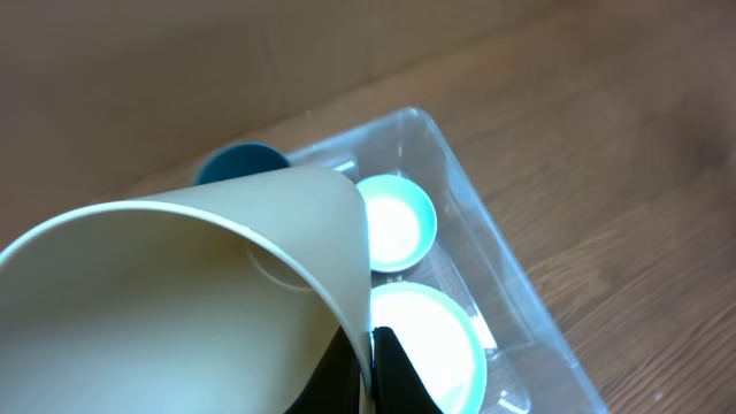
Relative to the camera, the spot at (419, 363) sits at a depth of eighteen inches.
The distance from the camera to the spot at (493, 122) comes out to twenty-three inches.
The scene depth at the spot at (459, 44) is twenty-five inches.
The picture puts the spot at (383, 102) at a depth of twenty-four inches.
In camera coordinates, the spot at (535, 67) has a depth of twenty-five inches.
